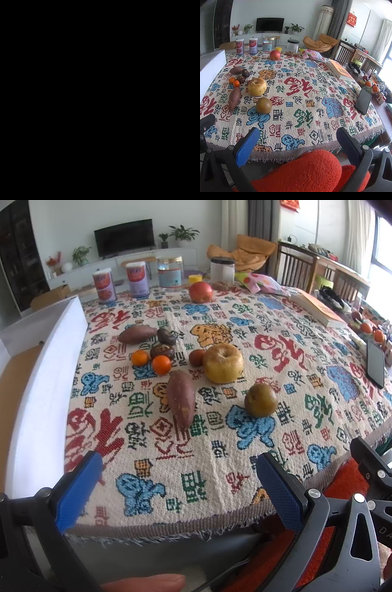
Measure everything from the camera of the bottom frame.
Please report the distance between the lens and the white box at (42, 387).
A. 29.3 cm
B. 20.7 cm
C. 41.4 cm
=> B
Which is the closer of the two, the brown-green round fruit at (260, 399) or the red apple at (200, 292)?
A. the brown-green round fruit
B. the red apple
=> A
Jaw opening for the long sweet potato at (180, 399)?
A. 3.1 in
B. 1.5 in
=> B
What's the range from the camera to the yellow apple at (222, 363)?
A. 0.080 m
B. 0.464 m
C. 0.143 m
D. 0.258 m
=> D
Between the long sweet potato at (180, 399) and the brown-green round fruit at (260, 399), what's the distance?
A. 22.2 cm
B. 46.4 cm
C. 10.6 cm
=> C
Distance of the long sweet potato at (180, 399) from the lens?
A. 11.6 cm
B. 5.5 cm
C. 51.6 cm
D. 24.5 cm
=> D
